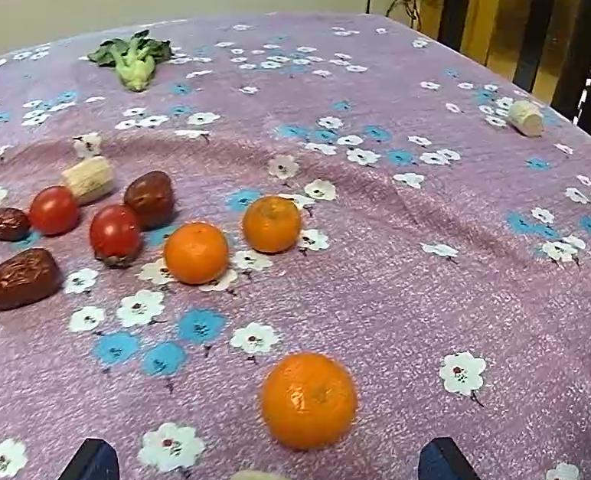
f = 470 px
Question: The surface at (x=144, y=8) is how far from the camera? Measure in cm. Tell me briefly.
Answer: The surface at (x=144, y=8) sits about 122.0 centimetres away.

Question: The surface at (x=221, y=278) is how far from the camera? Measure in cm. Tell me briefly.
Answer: The surface at (x=221, y=278) sits about 24.6 centimetres away.

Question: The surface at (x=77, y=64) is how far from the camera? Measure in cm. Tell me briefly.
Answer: The surface at (x=77, y=64) sits about 54.2 centimetres away.

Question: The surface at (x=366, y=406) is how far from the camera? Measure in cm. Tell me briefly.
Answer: The surface at (x=366, y=406) sits about 18.9 centimetres away.

